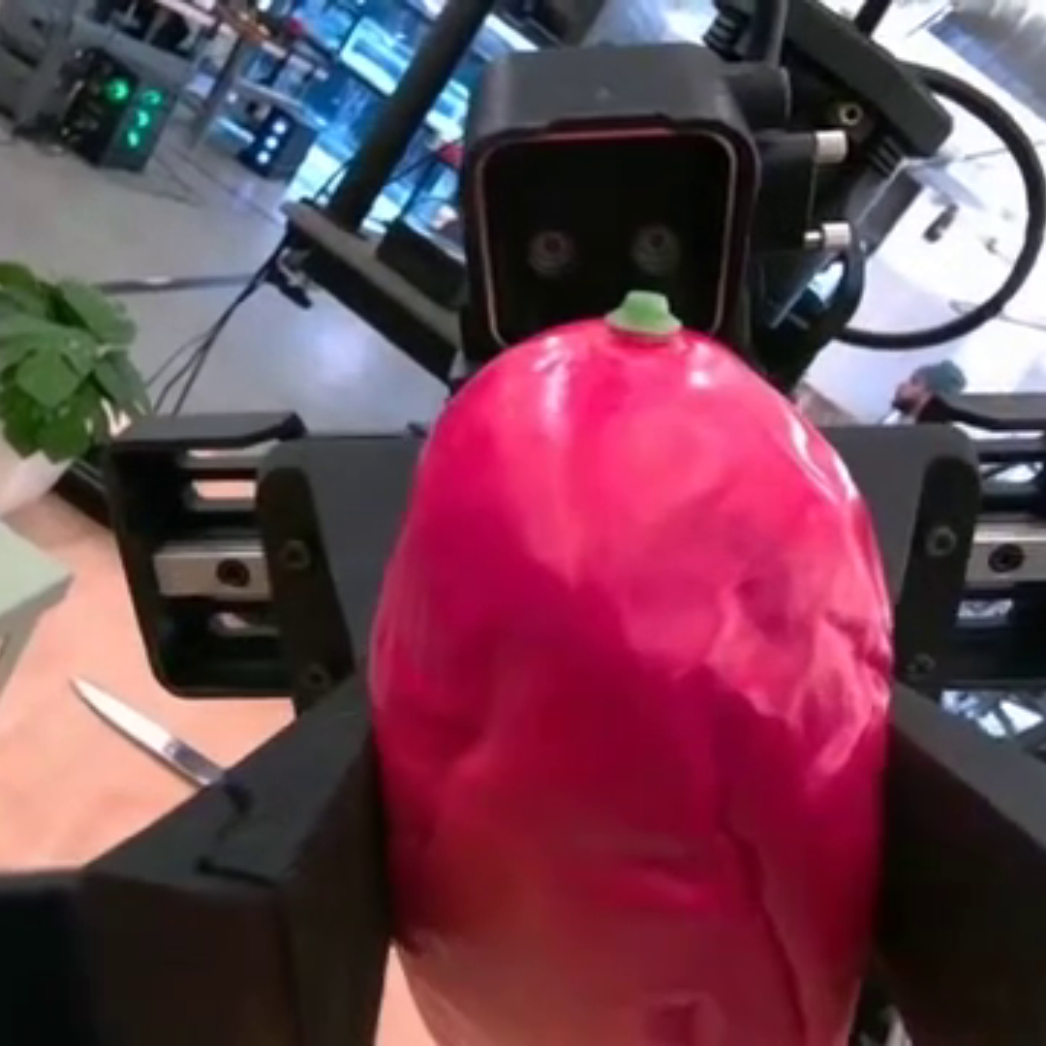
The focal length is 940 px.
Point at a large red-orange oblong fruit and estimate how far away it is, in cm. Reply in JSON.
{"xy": [629, 663], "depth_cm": 7.4}
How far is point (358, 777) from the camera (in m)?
0.079
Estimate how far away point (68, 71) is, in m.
4.070
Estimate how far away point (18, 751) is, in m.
0.413
